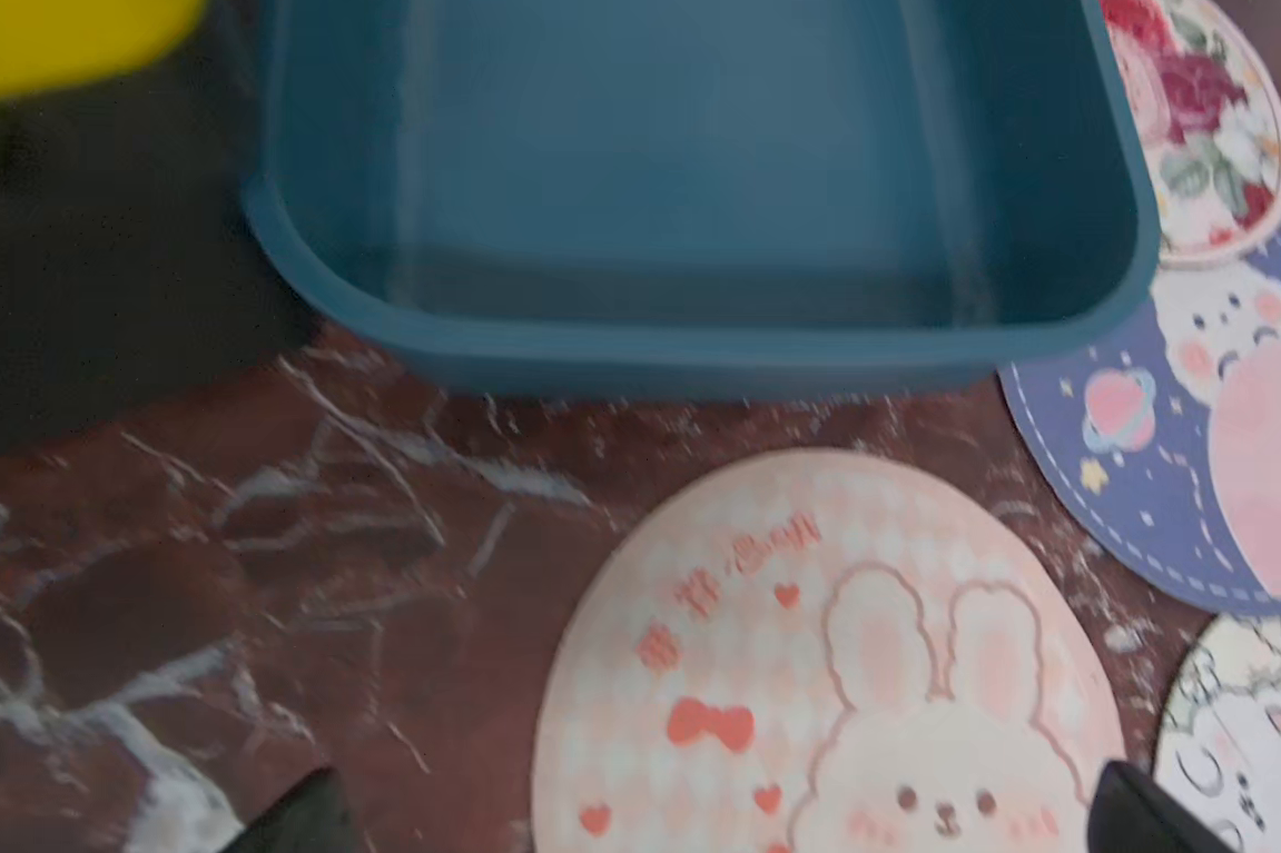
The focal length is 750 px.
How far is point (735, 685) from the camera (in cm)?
21.9
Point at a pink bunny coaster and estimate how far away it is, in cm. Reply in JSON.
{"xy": [820, 747], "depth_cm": 21.8}
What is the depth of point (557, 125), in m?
0.270
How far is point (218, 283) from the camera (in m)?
0.176
